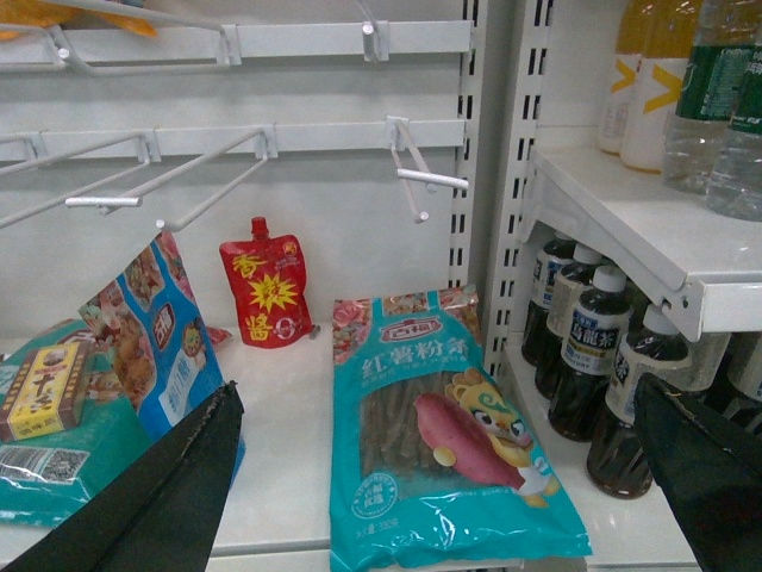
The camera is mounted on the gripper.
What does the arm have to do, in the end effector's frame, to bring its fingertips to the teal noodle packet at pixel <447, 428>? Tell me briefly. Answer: Go 1.8 inches right, 10.4 inches down and 9.7 inches forward.
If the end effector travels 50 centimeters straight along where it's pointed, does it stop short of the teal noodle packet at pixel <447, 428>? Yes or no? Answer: No.
